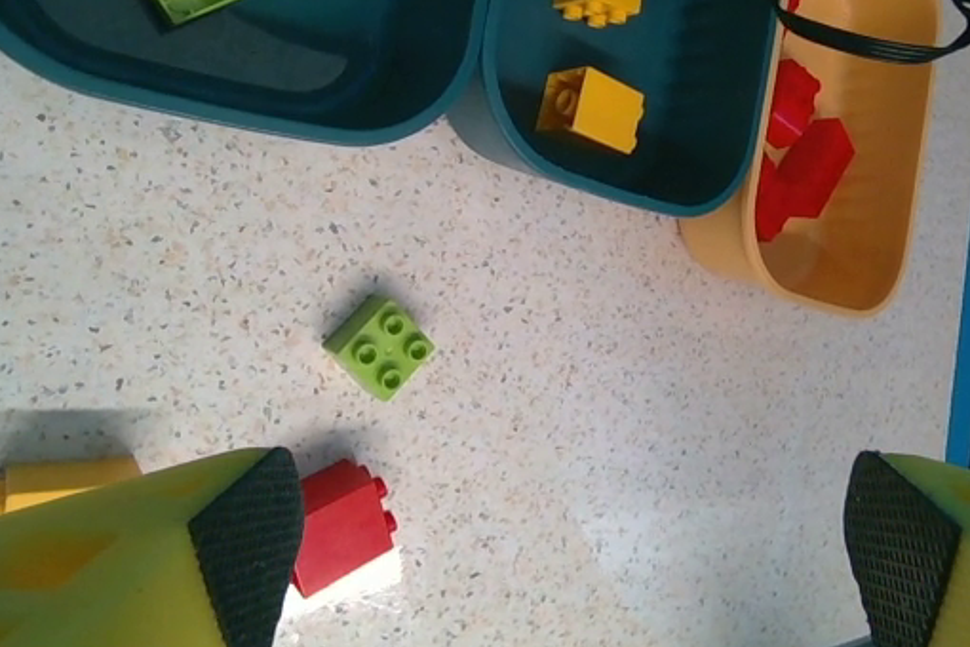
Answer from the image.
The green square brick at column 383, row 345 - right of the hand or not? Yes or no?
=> no
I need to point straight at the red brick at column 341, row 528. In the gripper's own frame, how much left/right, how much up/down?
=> left by 0.090 metres, then down by 0.165 metres
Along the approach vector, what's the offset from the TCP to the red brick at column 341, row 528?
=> ~0.132 metres
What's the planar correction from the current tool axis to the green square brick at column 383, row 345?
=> left by 0.079 metres, then down by 0.115 metres
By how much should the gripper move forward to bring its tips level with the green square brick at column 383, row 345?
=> ~0.182 metres
